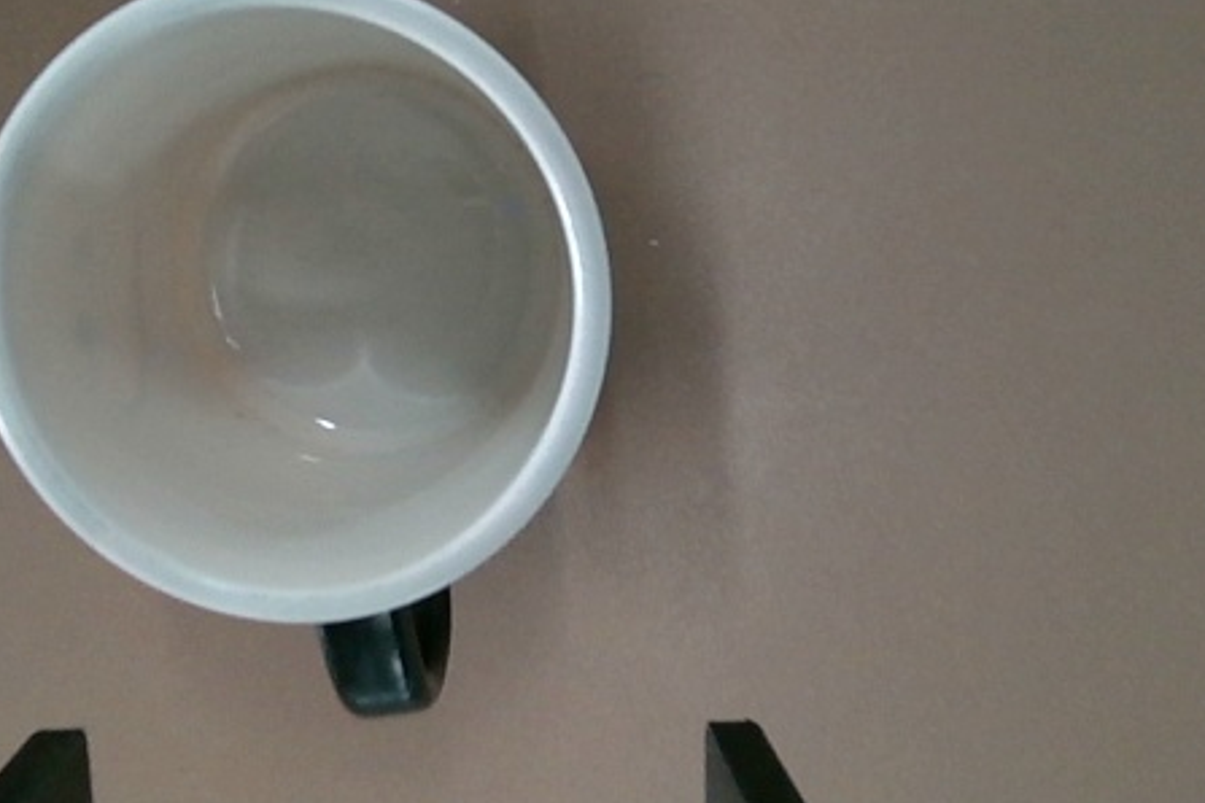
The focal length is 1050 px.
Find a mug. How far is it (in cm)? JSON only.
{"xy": [289, 286], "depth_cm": 23.5}
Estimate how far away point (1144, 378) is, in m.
0.227
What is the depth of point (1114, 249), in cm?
22.3
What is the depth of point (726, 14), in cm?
22.1
